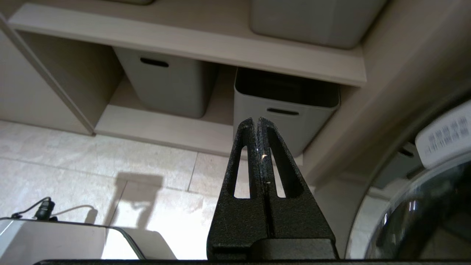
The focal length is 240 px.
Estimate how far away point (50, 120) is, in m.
0.78
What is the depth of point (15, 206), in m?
0.71
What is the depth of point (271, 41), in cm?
49.7
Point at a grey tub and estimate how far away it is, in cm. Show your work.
Location: (284, 106)
Edge pixels: (233, 106), (327, 122)
Span in the image = √((327 - 233)² + (122 - 106)²) = 95 px
Actual span ≈ 23.7 cm
Depth = focal length × actual span / span in the image = 240 × 23.7 / 95 = 59.9 cm
